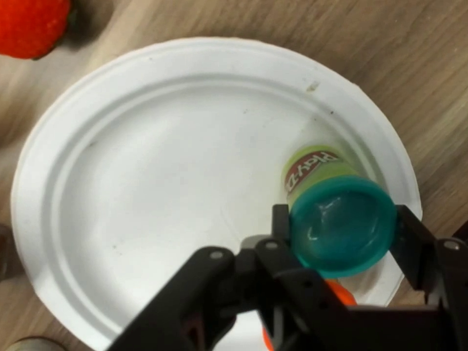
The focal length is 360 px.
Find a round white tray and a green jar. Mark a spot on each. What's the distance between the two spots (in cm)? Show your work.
Round white tray: pixel (167, 170), depth ≈ 19.5 cm
Green jar: pixel (320, 167), depth ≈ 16.7 cm
Difference in the image plane ≈ 8.0 cm
Depth difference = 19.5 − 16.7 = 2.8 cm
Total distance = √(difference in the image plane² + depth difference²) = √(8.0² + 2.8²) = 8.5 cm
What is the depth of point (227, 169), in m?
0.197
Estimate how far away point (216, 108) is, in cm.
18.1
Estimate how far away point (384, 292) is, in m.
0.216
